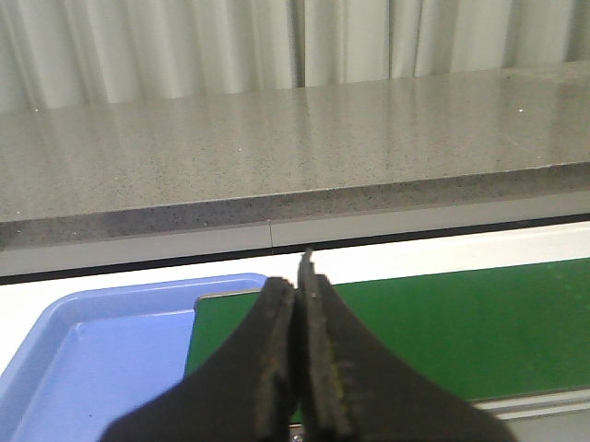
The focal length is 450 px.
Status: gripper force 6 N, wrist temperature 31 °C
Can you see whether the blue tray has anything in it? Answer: The part of the blue tray I can see is empty.
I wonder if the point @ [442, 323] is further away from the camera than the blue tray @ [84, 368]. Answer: no
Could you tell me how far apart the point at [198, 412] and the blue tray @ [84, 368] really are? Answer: 18.7 inches
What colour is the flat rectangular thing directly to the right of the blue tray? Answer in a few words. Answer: dark green
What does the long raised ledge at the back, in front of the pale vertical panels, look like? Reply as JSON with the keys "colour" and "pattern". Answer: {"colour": "grey-brown", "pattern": "speckled"}
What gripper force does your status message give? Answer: My status message gives a gripper force of 6 N.
